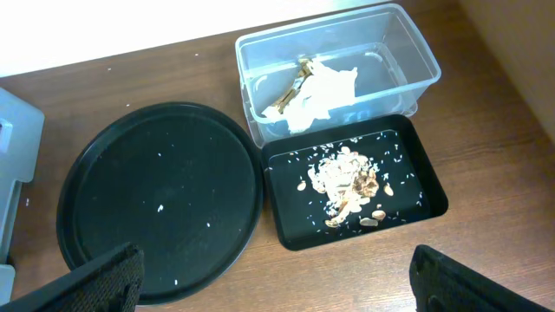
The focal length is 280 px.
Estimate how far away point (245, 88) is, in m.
0.50
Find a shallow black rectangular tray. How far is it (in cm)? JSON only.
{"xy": [417, 203], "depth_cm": 47.0}
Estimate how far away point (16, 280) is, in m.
0.46
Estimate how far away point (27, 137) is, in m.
0.54
